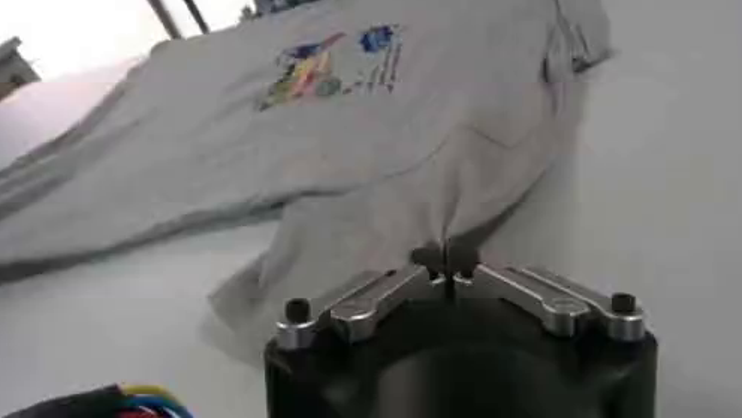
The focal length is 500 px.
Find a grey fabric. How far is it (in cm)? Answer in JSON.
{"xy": [442, 137], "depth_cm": 34.4}
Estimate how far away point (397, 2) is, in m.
0.580
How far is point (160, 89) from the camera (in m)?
0.590
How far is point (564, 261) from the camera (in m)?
0.242
